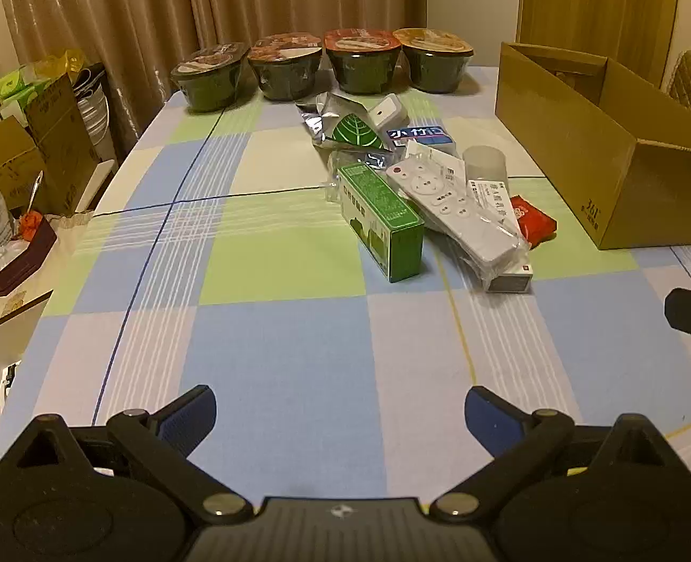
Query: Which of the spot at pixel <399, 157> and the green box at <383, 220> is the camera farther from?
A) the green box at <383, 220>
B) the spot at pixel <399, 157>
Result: B
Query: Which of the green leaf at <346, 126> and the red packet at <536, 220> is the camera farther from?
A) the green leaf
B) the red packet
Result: A
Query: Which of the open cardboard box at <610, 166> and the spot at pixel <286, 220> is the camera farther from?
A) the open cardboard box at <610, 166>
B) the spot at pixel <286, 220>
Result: B
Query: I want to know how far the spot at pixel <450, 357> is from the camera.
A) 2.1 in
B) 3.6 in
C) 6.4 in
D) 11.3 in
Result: D
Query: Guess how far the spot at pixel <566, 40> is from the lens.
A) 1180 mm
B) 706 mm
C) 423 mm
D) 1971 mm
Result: B
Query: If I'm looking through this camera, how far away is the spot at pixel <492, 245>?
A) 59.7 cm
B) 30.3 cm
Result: B
